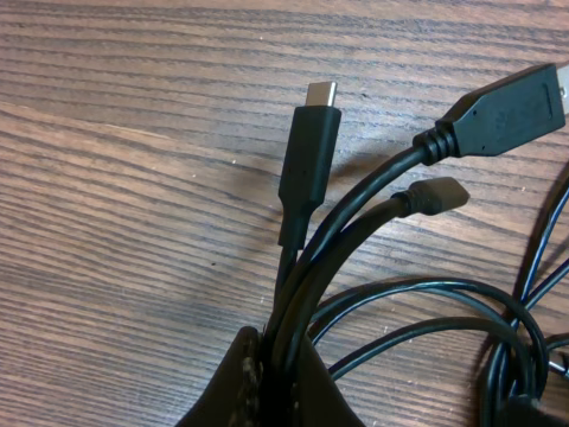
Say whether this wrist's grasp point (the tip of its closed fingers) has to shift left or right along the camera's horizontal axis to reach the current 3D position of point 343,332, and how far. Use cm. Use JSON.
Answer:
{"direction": "right", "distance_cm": 2.9}

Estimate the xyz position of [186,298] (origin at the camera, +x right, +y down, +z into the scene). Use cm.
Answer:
(-4.5, 3.9, 17.8)

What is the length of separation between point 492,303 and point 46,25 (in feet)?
0.802

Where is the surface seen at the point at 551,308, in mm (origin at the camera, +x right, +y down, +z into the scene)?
(126, 45, 180)

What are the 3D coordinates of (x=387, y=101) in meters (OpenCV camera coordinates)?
(0.047, -0.052, 0.179)

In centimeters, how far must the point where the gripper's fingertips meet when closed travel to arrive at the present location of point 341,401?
3.6

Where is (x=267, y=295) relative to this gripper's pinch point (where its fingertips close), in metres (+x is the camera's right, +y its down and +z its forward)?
(-0.006, 0.004, 0.083)

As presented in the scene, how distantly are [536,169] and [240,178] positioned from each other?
139 millimetres

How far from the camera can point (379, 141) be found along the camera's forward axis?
0.179m

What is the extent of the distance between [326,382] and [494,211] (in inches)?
5.83

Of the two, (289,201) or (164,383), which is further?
(164,383)

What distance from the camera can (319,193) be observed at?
0.375 feet

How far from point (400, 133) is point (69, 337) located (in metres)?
0.180

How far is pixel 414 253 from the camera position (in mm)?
179

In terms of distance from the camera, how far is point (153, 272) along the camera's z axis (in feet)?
0.582

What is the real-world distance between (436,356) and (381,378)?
0.092 feet

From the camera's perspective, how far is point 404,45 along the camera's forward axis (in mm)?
179

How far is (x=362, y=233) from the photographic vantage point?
0.100 m

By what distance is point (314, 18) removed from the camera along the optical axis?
178mm

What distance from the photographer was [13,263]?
177 mm

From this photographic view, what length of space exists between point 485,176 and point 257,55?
120 millimetres

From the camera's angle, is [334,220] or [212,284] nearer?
[334,220]

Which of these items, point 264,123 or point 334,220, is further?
point 264,123

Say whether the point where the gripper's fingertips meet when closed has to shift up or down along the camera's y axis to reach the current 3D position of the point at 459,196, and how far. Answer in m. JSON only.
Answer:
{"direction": "up", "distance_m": 0.039}

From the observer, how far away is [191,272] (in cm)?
17.8
